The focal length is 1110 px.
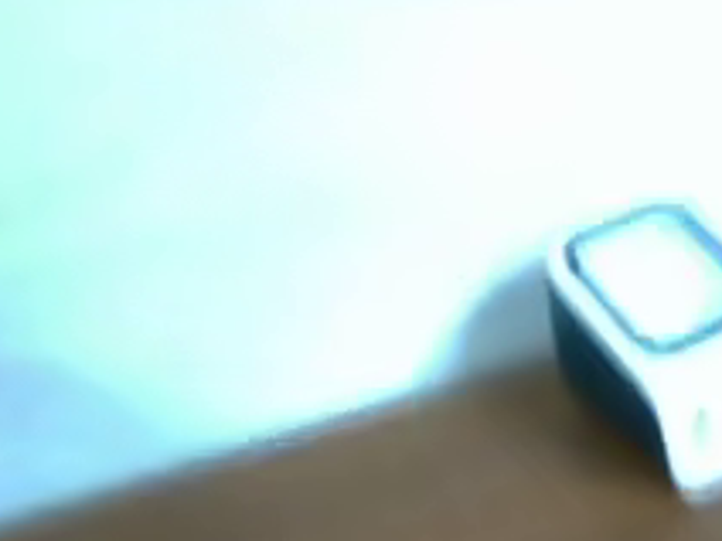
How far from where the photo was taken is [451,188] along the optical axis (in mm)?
565

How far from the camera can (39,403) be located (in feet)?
1.904

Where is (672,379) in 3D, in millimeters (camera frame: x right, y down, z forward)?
(132, 47, 467)

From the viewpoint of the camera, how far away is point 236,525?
528 mm

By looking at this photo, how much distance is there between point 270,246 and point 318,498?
0.129 metres

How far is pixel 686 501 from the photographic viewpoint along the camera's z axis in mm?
482

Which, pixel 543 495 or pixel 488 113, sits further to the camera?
pixel 488 113

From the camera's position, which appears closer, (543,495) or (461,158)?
(543,495)

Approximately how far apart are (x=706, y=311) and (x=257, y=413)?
24.6 cm

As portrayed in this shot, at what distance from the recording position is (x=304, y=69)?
1.717 ft

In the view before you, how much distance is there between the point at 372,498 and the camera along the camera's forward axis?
524mm

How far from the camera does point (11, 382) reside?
57.3 cm

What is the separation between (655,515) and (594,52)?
22.1cm

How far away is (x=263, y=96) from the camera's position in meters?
0.526

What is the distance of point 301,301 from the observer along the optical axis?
0.581 meters

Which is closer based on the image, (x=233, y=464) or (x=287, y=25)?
(x=287, y=25)

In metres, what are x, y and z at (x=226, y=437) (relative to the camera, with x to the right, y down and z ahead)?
(-0.073, 0.091, 0.596)

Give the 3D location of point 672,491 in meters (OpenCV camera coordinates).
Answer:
(0.140, 0.099, 0.487)

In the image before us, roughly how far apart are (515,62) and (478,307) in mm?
134

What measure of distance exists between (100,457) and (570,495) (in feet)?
0.847

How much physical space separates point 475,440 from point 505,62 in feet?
0.596
